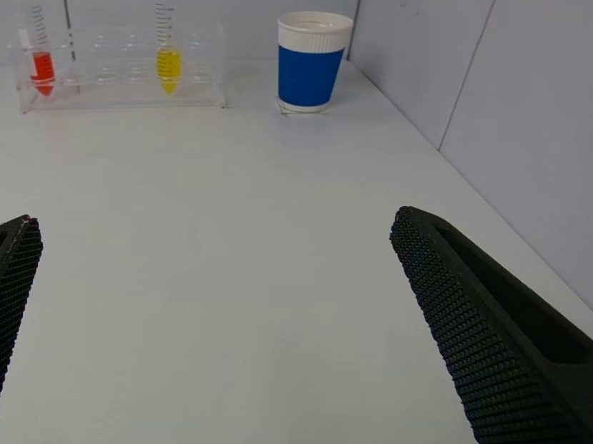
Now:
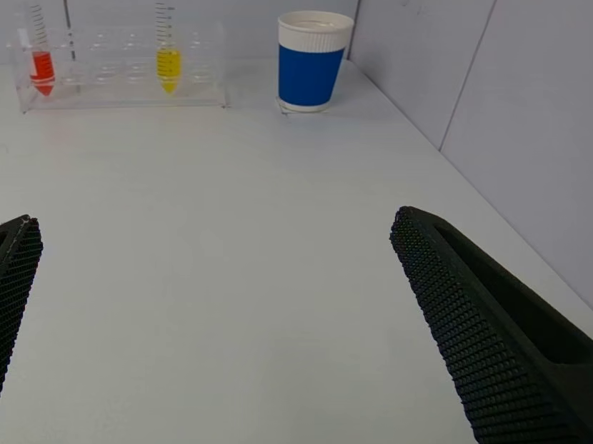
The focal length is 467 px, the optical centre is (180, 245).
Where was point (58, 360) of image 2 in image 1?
[58, 359]
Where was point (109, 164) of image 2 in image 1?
[109, 164]
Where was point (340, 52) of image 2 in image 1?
[339, 52]
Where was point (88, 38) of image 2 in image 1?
[89, 39]
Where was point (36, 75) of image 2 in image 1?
[36, 75]
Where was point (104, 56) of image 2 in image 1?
[104, 56]
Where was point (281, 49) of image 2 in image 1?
[281, 50]
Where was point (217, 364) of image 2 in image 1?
[217, 363]
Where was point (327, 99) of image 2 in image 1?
[327, 99]
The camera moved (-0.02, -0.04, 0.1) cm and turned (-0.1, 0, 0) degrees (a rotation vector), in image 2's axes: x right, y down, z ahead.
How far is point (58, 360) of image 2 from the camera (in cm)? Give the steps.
Same point in image 1: (58, 359)
Lens distortion: small
With the camera's turn undone = (58, 359) rotated by (0.1, 0, 0) degrees = (58, 358)
Parallax in y = 358 - 360 = -2 px, too small to triangulate
Depth by eye ≈ 26.0 cm
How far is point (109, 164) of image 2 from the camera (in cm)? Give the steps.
Same point in image 1: (109, 164)
Lens distortion: small
With the camera's turn undone = (109, 164) rotated by (0.1, 0, 0) degrees = (109, 163)
Parallax in y = 163 - 164 = -1 px, too small to triangulate
Depth by eye ≈ 43.3 cm
